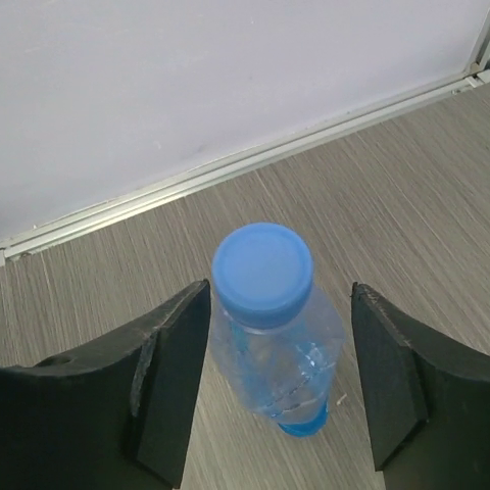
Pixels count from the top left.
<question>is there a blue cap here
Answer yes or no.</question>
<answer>yes</answer>
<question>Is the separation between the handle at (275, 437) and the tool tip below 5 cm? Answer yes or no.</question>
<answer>I don't see a handle.</answer>
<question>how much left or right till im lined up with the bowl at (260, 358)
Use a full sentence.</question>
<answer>There isn't a bowl in this view.</answer>
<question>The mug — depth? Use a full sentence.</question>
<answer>This photo doesn't show any mug.</answer>
